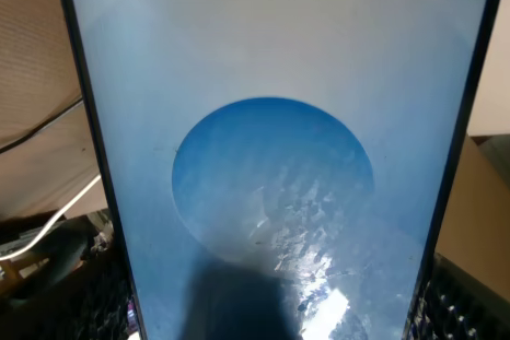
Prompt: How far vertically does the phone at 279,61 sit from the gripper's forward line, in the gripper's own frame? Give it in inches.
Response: up: 2.2 in

